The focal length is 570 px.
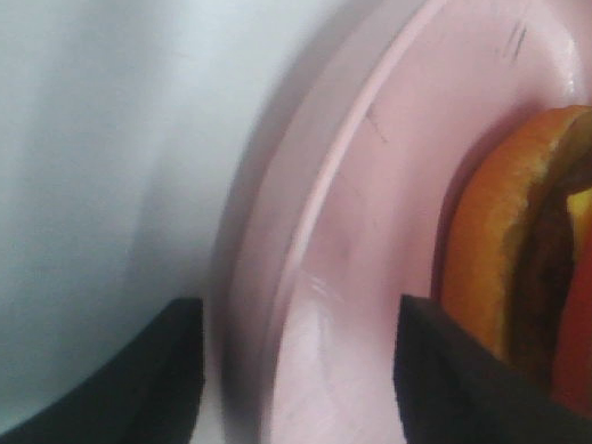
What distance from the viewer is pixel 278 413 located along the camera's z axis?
0.480 feet

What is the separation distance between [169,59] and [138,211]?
30 millimetres

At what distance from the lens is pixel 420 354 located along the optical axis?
105mm

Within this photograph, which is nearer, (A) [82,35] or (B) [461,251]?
(A) [82,35]

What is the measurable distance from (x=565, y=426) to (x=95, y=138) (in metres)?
0.087

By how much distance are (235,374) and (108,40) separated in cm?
6.9

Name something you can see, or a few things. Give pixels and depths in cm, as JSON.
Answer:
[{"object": "layered burger", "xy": [573, 282], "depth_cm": 14.4}, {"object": "round pink plastic plate", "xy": [380, 236], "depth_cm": 15.7}]

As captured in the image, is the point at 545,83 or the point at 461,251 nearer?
the point at 461,251

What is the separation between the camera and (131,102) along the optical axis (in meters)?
0.107

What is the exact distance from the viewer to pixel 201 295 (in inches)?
5.02

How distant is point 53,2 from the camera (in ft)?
0.308

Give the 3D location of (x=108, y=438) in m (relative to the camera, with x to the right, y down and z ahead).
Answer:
(-0.023, 0.026, 0.071)

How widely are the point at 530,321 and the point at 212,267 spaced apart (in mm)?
89

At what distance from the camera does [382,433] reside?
179 millimetres

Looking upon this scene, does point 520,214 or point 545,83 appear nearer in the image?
point 520,214

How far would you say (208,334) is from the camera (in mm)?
128

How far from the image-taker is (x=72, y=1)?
0.314ft

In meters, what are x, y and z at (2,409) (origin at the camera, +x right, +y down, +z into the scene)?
(-0.053, 0.034, 0.107)
